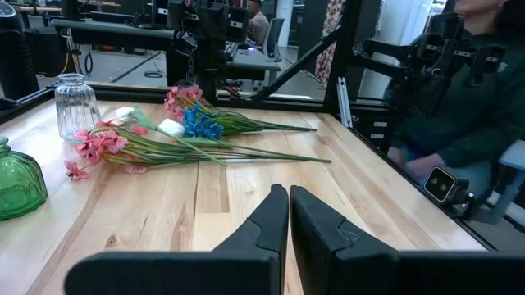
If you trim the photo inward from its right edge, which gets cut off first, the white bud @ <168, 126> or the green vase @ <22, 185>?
the white bud

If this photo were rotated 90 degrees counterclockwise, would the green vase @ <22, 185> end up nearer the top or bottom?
bottom

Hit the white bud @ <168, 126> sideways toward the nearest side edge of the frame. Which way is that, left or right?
left

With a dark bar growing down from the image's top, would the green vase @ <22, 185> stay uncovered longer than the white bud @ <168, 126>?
yes

